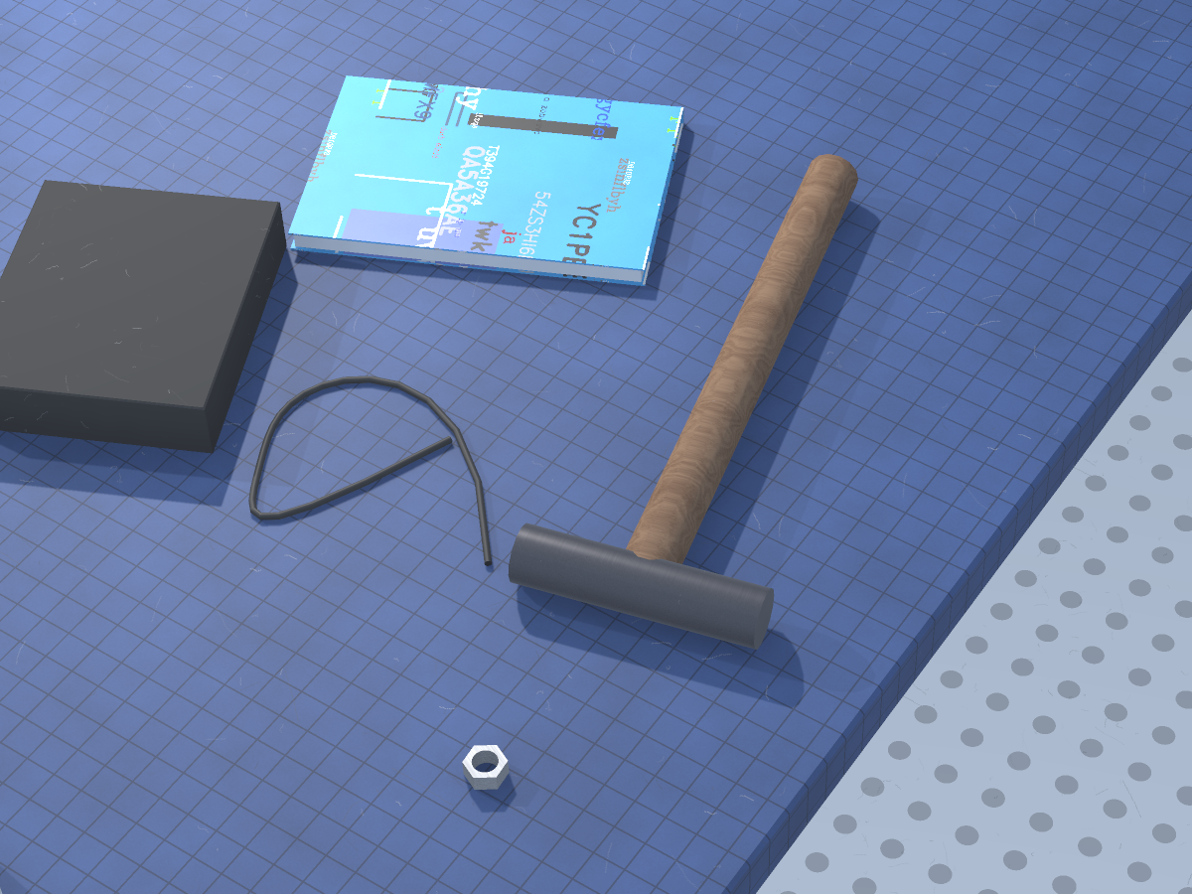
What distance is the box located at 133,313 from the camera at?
126cm
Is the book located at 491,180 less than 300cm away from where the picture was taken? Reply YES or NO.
YES
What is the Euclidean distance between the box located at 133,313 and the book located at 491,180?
19cm
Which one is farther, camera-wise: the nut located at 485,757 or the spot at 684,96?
the spot at 684,96
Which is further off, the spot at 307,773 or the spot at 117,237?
the spot at 117,237
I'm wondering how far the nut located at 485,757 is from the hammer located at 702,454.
17cm
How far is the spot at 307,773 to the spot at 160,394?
20cm
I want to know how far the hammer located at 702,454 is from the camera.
120cm
